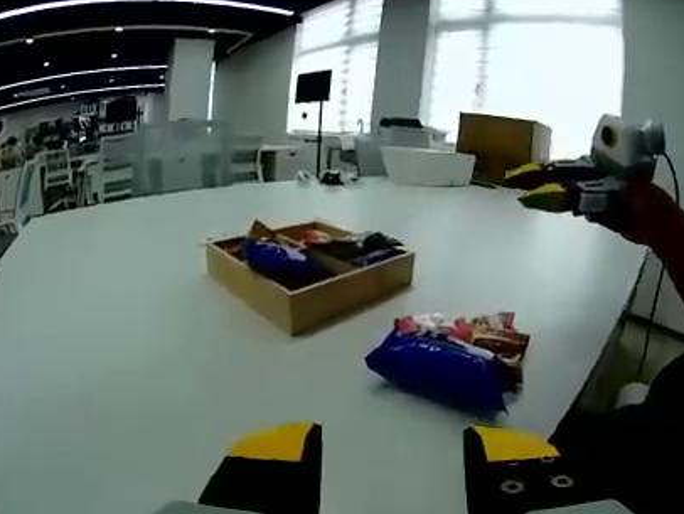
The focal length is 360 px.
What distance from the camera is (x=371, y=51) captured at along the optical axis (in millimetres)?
3278

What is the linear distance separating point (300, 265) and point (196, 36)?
5908mm

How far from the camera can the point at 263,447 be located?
3.50 inches

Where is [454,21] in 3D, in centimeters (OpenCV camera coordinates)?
(90.9, -208.4, 248.5)

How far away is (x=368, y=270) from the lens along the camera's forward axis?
40.4 centimetres

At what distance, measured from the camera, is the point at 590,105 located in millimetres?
1801

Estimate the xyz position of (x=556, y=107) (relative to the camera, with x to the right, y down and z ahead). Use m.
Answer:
(1.489, -1.088, 2.008)

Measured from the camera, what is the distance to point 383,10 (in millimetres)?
2970

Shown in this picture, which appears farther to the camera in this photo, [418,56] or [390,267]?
[418,56]

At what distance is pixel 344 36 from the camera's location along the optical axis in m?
3.534

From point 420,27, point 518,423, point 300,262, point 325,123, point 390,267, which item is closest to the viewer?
point 518,423

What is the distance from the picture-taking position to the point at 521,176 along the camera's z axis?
35.0 centimetres

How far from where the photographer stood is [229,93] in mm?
5810

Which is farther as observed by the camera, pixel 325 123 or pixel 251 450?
pixel 325 123

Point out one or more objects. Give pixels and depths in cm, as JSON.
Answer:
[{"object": "reddish packet", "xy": [489, 334], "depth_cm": 32.0}, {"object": "white table", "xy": [132, 342], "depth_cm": 30.7}]

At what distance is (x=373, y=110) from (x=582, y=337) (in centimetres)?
339.7

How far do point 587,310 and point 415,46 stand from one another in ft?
10.275

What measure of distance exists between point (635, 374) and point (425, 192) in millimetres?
1483
